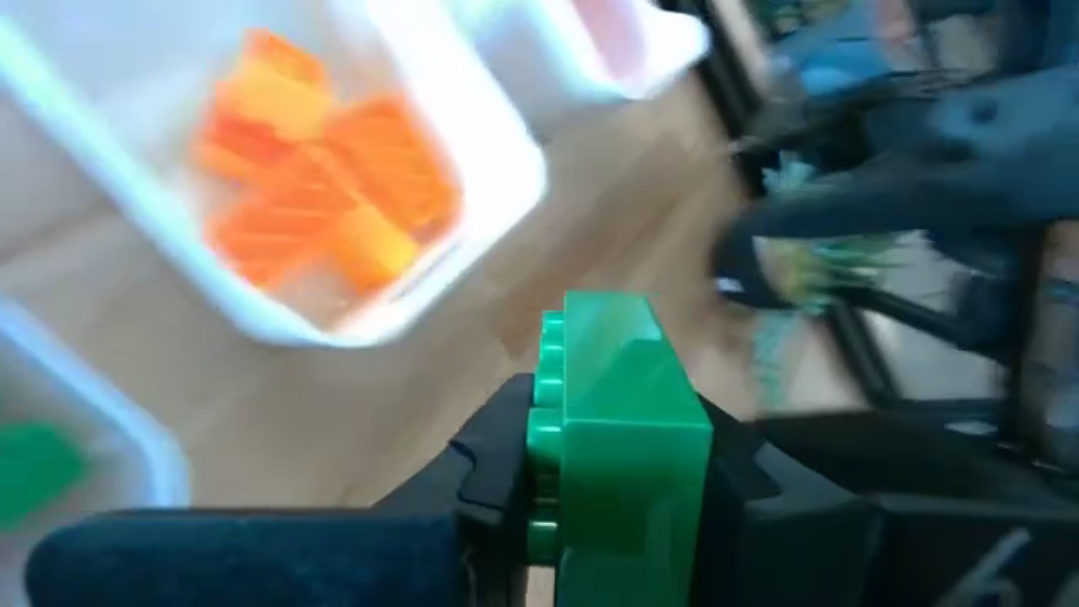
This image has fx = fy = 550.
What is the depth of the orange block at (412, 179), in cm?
26.4
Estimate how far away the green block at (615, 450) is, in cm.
7.4
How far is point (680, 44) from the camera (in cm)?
38.9
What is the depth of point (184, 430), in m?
0.217
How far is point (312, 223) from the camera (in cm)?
22.6
